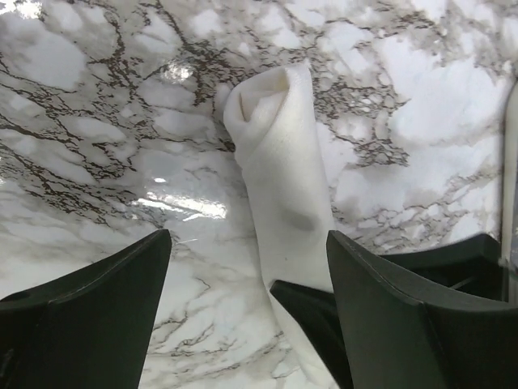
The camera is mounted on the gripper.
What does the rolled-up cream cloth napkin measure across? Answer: Around 45 mm
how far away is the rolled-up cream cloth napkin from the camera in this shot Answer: Around 154 mm
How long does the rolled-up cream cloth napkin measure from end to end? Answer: Around 127 mm
